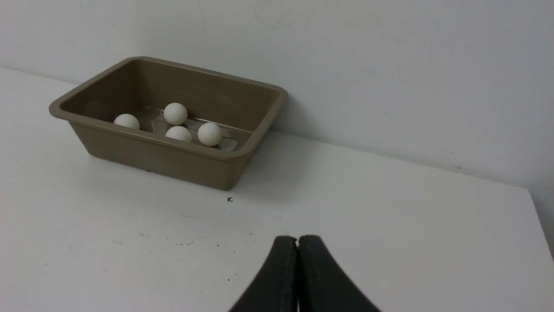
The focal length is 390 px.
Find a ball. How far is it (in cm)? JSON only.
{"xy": [175, 114], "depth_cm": 67.9}
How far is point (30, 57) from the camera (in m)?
0.793
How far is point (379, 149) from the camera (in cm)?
69.7
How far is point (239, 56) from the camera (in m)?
0.668
